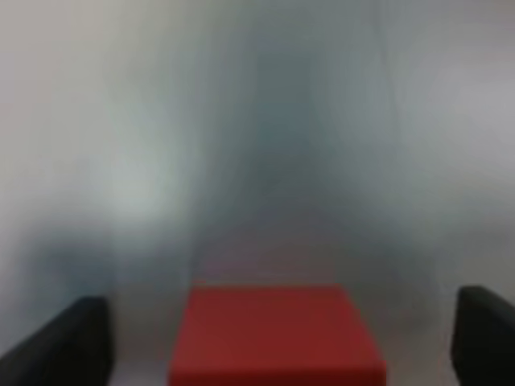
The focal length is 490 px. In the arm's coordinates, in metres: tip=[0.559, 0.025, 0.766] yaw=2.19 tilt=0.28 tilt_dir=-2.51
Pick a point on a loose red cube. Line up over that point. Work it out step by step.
Loose red cube: pixel (278, 322)
Where the gripper would land: (269, 315)
Offset right in the image ≈ 0.001 m
Offset up in the image ≈ 0.005 m
Image right, in the arm's axes = (cos(yaw), sin(yaw)) = (cos(2.19), sin(2.19)) = (-0.580, 0.814)
Image up, in the arm's axes = (-sin(yaw), cos(yaw)) = (-0.814, -0.580)
Move = offset right × image right + offset up × image up = 0.001 × (-0.580, 0.814) + 0.005 × (-0.814, -0.580) = (-0.005, -0.002) m
Goal = tip + move = (0.559, 0.025) + (-0.005, -0.002) = (0.554, 0.023) m
Distance to move = √((-0.005)² + (-0.002)²) = 0.005 m
Lined up before the move (within 0.02 m)? 0.005 < 0.02, so yes
